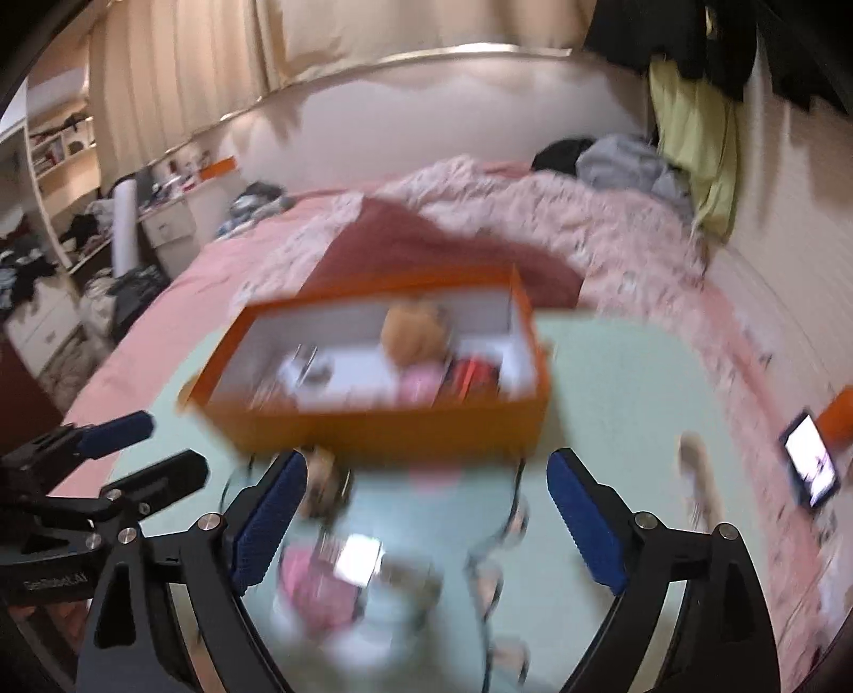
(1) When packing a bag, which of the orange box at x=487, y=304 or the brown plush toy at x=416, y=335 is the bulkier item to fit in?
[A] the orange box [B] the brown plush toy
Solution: A
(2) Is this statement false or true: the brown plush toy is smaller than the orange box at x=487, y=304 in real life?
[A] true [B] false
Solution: A
